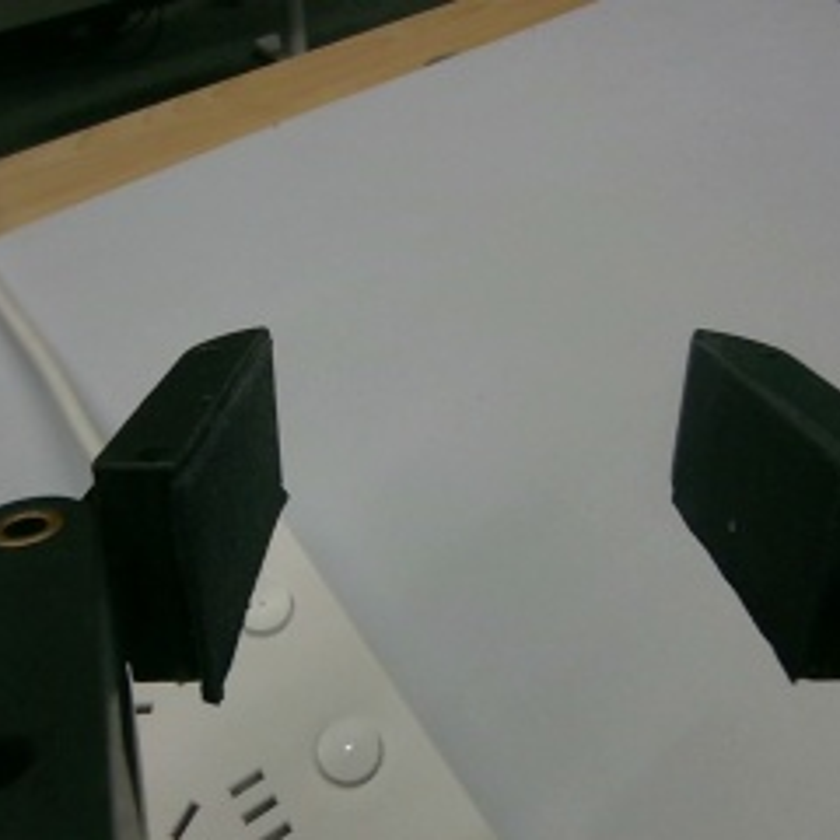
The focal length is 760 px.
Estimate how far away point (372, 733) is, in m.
0.170
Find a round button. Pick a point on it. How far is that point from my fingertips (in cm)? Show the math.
Where the fingertips would meet: at (461, 387), depth: about 10.8 cm
Round button: at (351, 747), depth: about 16.8 cm
Forward = object depth - fingertip depth = 16.8 - 10.8 = 6.0 cm
Right of the fingertips: about -2.2 cm
Down from the fingertips: about 7.7 cm
Distance = sqrt(forward^2 + right^2 + down^2) = sqrt(6.0^2 + (-2.2)^2 + 7.7^2) = 10.0 cm
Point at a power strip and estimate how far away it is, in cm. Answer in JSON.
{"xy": [299, 761], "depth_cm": 16.8}
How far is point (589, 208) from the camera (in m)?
0.365
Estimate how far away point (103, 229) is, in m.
0.352
